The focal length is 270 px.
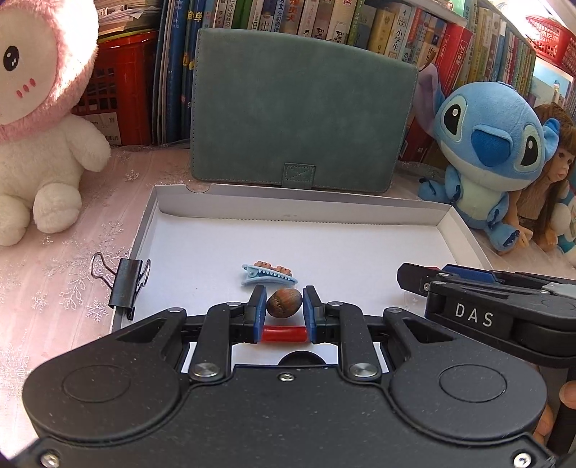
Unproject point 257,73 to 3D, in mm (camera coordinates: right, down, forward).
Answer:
(-25, -133, 205)

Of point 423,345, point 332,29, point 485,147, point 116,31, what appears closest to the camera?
point 423,345

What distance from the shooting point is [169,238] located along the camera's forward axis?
0.20m

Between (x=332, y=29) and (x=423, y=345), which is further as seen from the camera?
(x=332, y=29)

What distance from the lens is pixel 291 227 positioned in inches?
9.16

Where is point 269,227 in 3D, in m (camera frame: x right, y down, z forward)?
(-0.014, 0.001, 0.228)

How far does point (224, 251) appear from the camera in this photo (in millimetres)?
201

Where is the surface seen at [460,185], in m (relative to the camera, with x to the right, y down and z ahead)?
(0.213, -0.050, 0.276)

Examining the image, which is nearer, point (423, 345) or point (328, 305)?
point (423, 345)

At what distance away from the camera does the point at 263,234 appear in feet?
0.73

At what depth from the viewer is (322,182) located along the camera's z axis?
0.27 meters

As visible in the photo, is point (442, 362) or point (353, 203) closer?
point (442, 362)

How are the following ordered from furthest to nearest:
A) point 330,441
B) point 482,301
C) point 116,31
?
point 116,31 → point 482,301 → point 330,441

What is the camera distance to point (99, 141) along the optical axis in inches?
7.62

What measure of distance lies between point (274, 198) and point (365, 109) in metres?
0.12

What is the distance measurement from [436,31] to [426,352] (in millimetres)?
366

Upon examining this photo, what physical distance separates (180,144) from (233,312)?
24.8 cm

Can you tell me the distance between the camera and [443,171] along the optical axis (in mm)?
331

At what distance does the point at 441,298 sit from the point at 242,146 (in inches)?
8.05

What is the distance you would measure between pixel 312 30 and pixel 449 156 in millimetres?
215

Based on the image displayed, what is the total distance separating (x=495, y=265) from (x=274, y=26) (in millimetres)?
383

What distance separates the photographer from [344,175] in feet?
0.89

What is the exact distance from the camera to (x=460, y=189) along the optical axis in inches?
10.83
